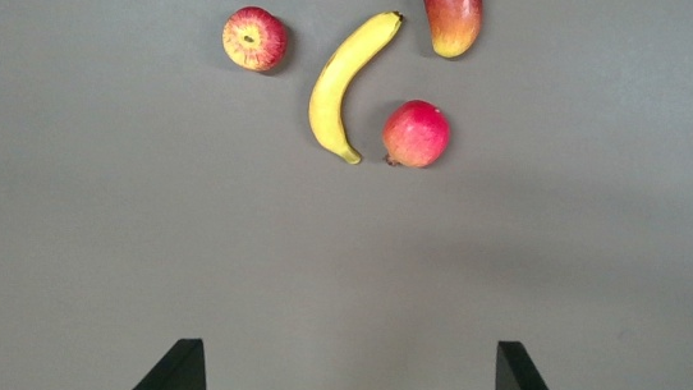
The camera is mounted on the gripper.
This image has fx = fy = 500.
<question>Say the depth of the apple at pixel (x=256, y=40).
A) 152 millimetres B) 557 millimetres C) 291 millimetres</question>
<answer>B) 557 millimetres</answer>
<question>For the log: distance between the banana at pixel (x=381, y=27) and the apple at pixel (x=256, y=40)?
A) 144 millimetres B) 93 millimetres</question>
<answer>A) 144 millimetres</answer>
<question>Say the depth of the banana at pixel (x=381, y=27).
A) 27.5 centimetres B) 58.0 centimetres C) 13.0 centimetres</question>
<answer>B) 58.0 centimetres</answer>
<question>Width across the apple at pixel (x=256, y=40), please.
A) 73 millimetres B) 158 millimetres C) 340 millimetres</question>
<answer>A) 73 millimetres</answer>
